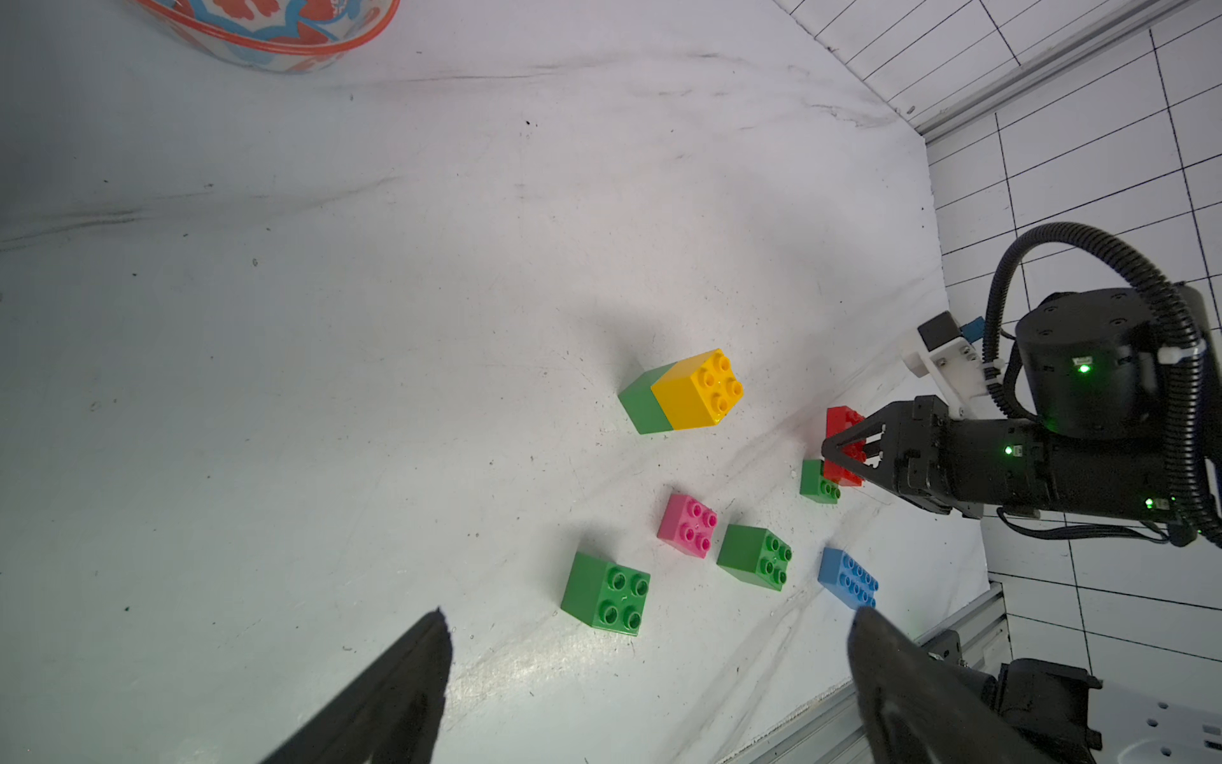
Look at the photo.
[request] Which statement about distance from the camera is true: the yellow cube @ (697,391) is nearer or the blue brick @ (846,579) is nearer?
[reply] the yellow cube is nearer
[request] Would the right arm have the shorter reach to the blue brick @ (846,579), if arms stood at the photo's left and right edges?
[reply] yes
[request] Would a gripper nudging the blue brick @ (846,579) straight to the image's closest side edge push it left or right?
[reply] right
